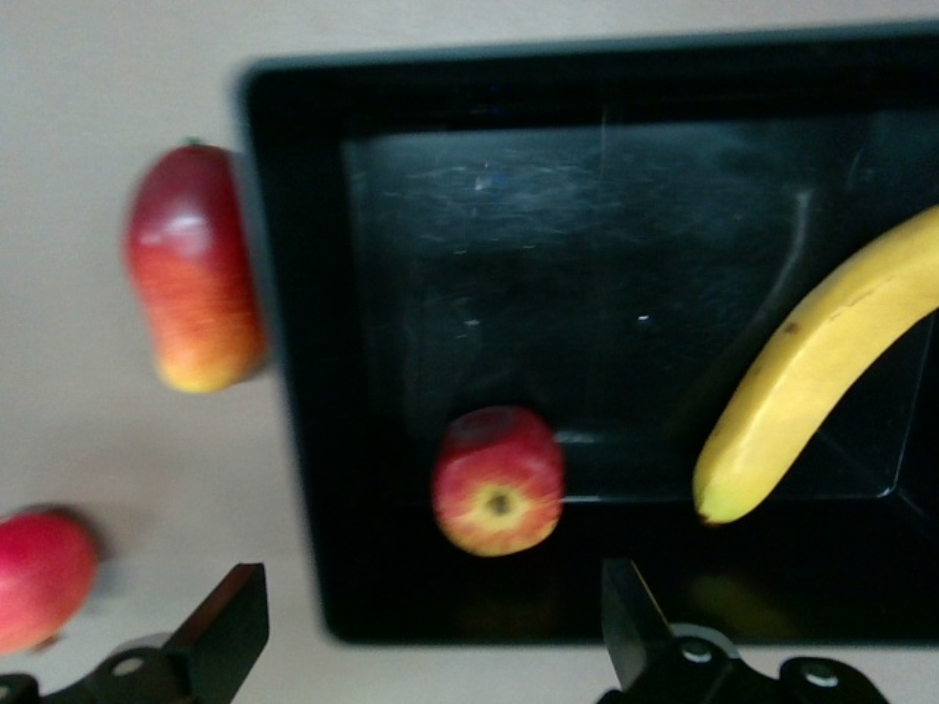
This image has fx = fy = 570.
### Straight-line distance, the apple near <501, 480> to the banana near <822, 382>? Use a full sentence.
Measured point to point, the apple near <501, 480> and the banana near <822, 382> are 160 millimeters apart.

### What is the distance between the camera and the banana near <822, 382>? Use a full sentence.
From where the picture was taken, the banana near <822, 382> is about 269 millimeters away.

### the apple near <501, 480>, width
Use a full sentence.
The width across the apple near <501, 480> works out to 64 millimeters.

